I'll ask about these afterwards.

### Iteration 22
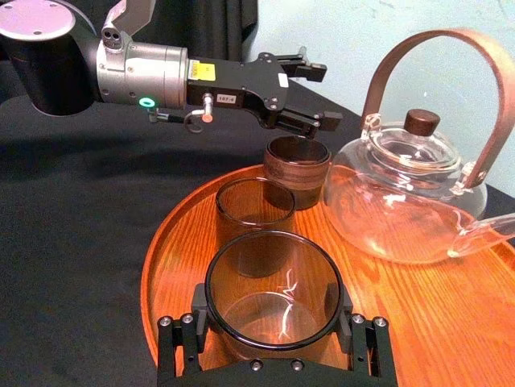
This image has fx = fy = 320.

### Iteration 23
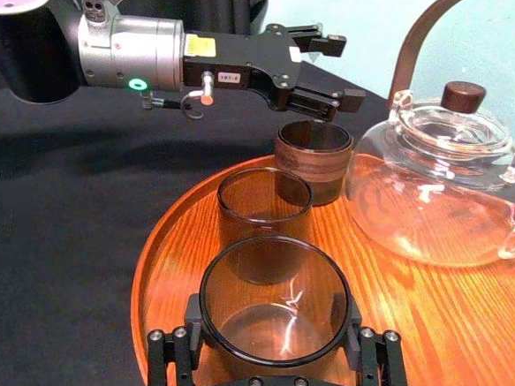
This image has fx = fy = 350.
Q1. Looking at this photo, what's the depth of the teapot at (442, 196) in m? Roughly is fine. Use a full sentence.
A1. Seen from the camera, the teapot at (442, 196) lies at a depth of 0.24 meters.

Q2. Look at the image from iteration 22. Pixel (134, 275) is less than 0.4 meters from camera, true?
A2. yes

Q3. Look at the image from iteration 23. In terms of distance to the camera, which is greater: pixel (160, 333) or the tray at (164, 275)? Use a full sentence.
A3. Comparing pixel (160, 333) with the tray at (164, 275), the object at greater depth is the tray at (164, 275).

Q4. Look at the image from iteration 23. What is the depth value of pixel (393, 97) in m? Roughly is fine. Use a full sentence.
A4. The camera sees pixel (393, 97) at a depth of 0.30 meters.

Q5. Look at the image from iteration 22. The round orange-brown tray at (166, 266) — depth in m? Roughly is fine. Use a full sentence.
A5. The camera is separated from the round orange-brown tray at (166, 266) by 0.27 meters.

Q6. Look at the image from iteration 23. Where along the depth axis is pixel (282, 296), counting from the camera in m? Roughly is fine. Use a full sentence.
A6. The picture puts pixel (282, 296) at a depth of 0.20 meters.

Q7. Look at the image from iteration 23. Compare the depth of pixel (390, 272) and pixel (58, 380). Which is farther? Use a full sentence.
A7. For pixel (390, 272) versus pixel (58, 380), the deeper object is pixel (390, 272).

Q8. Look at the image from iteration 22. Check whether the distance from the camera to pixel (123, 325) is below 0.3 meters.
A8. yes

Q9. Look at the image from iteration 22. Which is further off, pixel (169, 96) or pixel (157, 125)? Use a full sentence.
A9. Of pixel (169, 96) and pixel (157, 125), the one farther from the camera is pixel (157, 125).

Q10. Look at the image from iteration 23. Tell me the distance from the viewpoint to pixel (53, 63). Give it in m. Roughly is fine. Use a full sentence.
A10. The camera sees pixel (53, 63) at a depth of 0.27 meters.

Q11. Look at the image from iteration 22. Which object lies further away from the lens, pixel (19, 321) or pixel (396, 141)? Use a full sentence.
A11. Seen from the camera, of pixel (19, 321) and pixel (396, 141) the further one is pixel (396, 141).

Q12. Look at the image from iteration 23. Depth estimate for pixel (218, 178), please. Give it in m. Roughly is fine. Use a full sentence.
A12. Pixel (218, 178) sits 0.35 meters from the camera.

